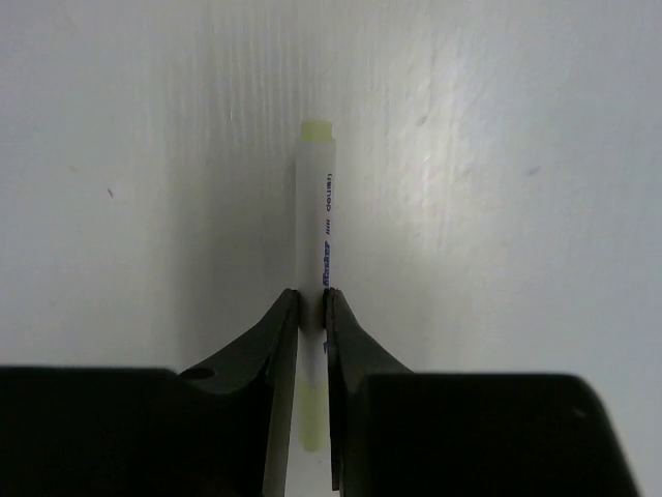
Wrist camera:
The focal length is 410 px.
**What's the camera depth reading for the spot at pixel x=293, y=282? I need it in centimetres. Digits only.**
18.7

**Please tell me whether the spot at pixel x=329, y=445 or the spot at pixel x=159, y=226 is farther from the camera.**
spot at pixel x=159, y=226

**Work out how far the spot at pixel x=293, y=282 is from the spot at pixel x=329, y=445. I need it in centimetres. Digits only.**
13.3

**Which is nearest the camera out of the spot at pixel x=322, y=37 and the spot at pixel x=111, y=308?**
spot at pixel x=322, y=37

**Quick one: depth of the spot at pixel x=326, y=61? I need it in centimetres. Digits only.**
16.6

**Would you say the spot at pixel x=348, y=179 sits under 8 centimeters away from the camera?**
nope

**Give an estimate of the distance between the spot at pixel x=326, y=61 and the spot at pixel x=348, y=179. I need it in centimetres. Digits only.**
4.9

